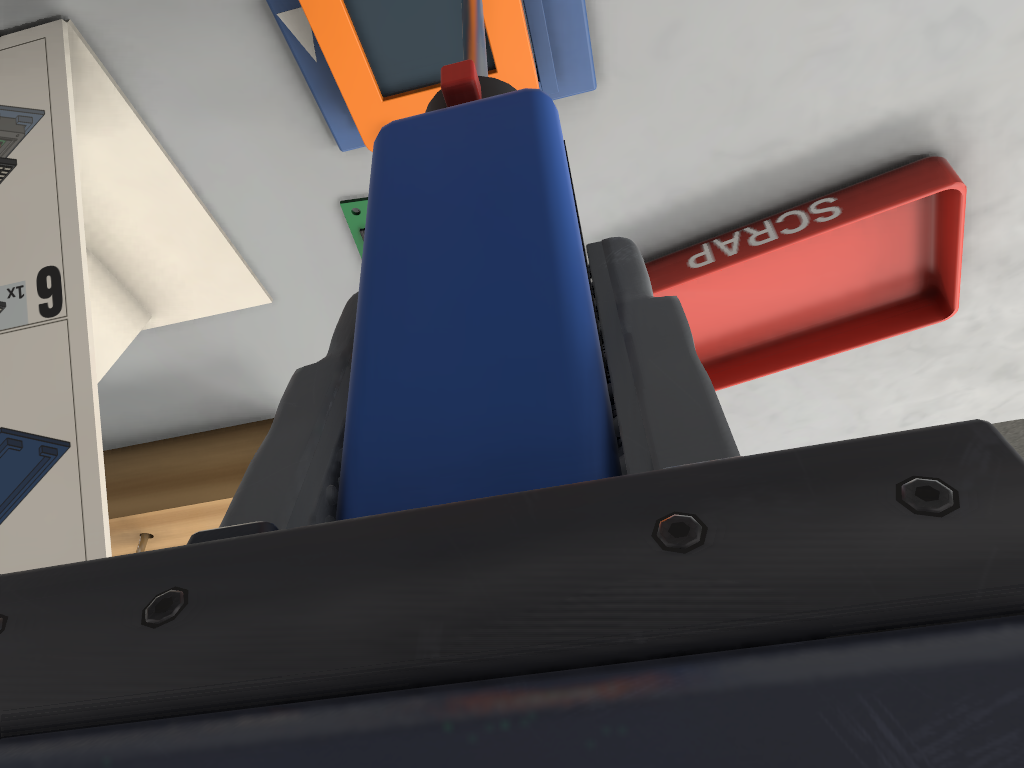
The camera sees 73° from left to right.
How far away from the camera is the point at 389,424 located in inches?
4.05

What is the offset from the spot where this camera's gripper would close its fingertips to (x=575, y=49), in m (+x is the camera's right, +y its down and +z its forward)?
(0.034, -0.144, 0.180)

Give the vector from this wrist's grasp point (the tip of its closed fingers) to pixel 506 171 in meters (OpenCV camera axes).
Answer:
(0.002, -0.022, -0.023)

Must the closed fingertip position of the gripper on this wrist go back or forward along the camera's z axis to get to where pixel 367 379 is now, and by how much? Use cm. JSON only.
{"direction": "back", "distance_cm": 4.6}

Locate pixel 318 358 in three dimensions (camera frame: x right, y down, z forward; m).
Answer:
(-0.145, -0.019, 0.517)

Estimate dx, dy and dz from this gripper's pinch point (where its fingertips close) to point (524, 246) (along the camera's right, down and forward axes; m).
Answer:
(0.005, -0.005, -0.036)

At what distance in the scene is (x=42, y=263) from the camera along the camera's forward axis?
30.0cm

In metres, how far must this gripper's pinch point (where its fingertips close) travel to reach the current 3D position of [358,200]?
0.28

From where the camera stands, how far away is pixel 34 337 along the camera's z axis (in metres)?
0.30

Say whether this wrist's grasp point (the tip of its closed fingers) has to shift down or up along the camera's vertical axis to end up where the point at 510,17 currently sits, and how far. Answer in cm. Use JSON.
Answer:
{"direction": "up", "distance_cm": 13.0}

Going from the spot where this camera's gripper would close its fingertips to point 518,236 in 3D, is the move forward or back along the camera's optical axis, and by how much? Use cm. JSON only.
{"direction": "back", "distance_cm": 3.4}

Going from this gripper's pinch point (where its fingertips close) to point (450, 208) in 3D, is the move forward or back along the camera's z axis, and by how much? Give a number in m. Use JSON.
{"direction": "back", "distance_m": 0.026}

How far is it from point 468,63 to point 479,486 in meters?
0.11

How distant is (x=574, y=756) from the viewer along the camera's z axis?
0.05 metres

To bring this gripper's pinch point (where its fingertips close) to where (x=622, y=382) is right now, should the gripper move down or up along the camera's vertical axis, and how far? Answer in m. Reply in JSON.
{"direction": "down", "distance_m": 0.018}

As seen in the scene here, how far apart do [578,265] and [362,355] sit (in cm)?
3.9

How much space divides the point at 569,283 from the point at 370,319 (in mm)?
34

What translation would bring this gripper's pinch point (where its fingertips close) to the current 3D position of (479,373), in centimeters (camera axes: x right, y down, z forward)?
(-0.2, 1.7, -5.0)

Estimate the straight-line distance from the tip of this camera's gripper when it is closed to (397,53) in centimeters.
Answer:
18.8

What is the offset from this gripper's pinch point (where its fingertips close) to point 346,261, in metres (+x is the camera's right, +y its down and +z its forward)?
(-0.103, -0.060, 0.288)
